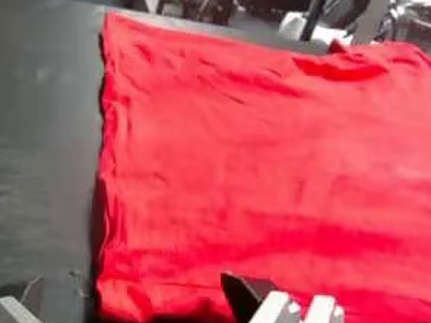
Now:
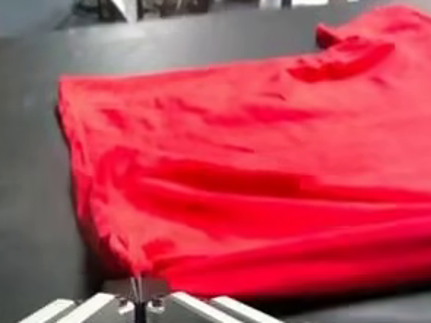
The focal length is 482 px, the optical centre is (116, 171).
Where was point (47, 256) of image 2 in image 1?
[31, 266]
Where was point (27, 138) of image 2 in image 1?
[33, 115]
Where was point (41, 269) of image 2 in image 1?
[22, 280]
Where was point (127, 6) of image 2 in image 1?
out of view
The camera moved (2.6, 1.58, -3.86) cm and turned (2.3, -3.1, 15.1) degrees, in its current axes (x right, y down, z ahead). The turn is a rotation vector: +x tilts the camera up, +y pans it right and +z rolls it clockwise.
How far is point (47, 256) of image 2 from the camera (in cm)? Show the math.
Same point in image 1: (31, 266)
Lens distortion: small
With the camera's turn undone = (31, 266) rotated by (-2.3, 3.1, -15.1) degrees = (87, 301)
Parallax in y = 301 − 256 = 45 px
Pixels from centre = 301 − 171 = 130 px
Depth = (focal length × move down − pixels from centre × move ahead) / parallax = (482 × 1.58 − 130 × (-3.86)) / 45 = (761.56 − (-501.8)) / 45 = 1263.36 / 45 = 28.1 cm
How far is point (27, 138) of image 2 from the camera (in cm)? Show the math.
Same point in image 1: (33, 115)
Lens distortion: small
With the camera's turn undone = (33, 115) rotated by (-2.3, 3.1, -15.1) degrees = (51, 155)
Parallax in x = 51 − 27 = 24 px
Pixels from centre = 51 − 116 = -65 px
Depth = (focal length × move right − pixels from centre × move ahead) / parallax = (482 × 2.6 − (-65) × (-3.86)) / 24 = (1253.2 − 250.9) / 24 = 1002.3 / 24 = 41.8 cm
